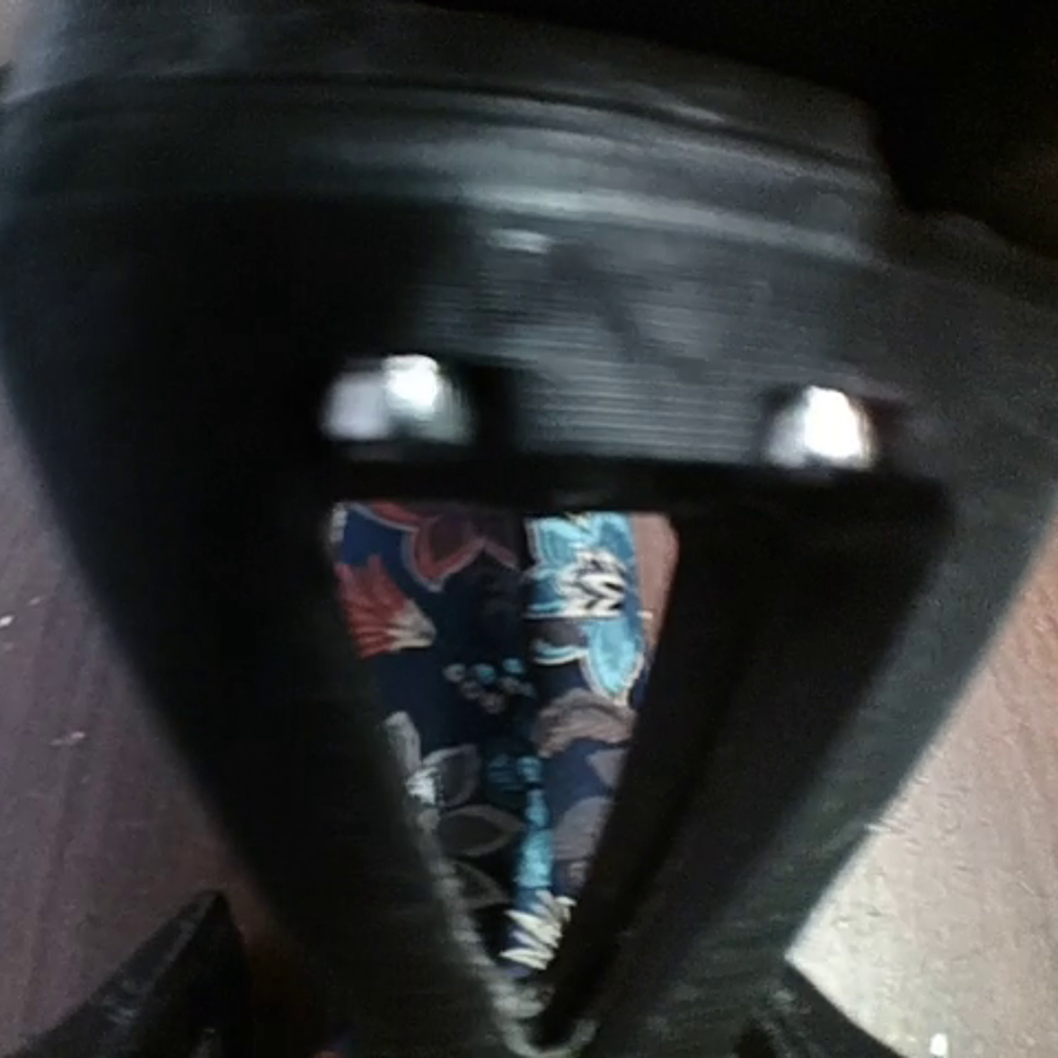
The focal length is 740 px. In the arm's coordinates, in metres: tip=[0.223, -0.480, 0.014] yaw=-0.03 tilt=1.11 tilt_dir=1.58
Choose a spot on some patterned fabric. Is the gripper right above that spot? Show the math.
Patterned fabric: at (501, 726)
Where the gripper would land: (458, 935)
Gap right in the picture ≈ 0.007 m
Gap up in the picture ≈ 0.028 m
Picture right, in the arm's axes = (cos(yaw), sin(yaw)) = (cos(-0.03), sin(-0.03)) = (1.000, -0.030)
Picture up, in the arm's axes = (-sin(yaw), cos(yaw)) = (0.030, 1.000)
Move = gap right · picture right + gap up · picture up = 0.007 · (1.000, -0.030) + 0.028 · (0.030, 1.000) = (0.008, 0.028) m
Target = tip + move = (0.223, -0.480) + (0.008, 0.028) = (0.231, -0.452) m
Length of the move = √(0.008² + 0.028²) = 0.029 m
Lined up (within 0.02 m)? 0.029 ≥ 0.02, so no
